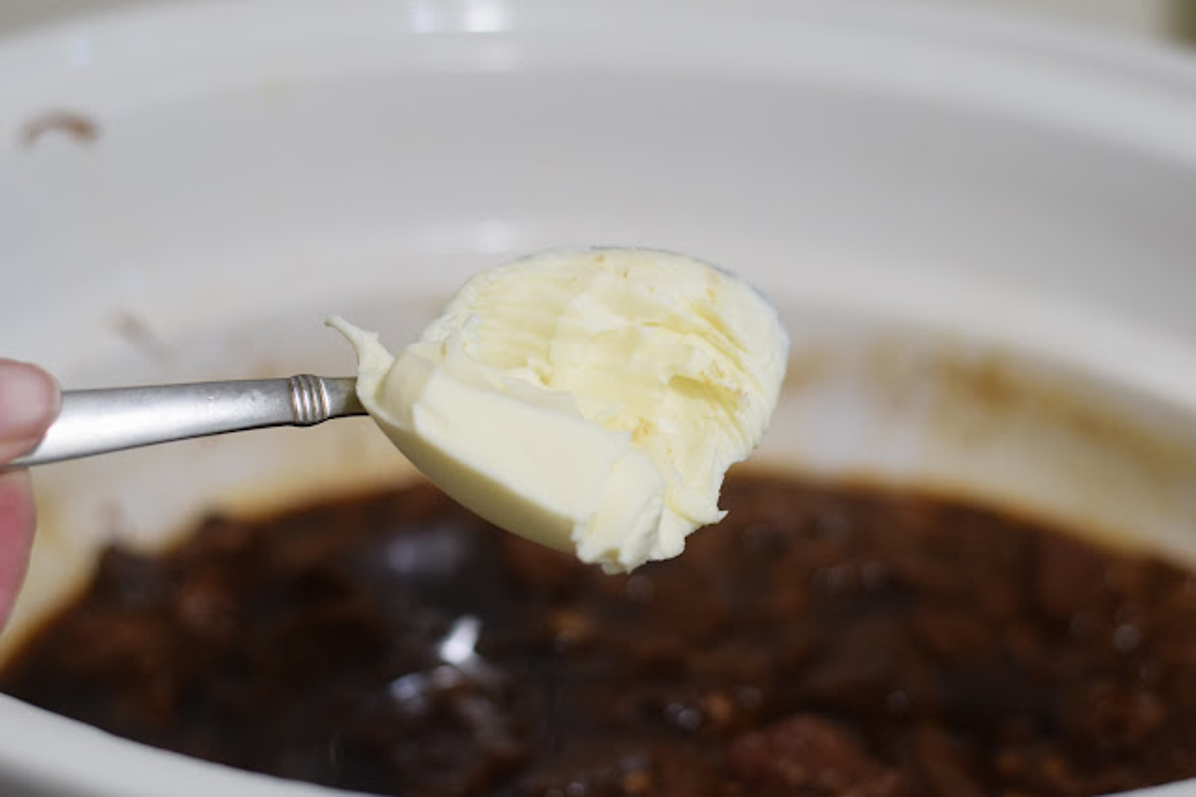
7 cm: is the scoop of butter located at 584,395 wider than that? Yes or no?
no

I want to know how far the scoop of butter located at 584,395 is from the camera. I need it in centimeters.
32.4 cm

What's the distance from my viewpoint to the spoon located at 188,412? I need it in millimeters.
306 mm

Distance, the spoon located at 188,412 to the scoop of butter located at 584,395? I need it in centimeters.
6.3 cm

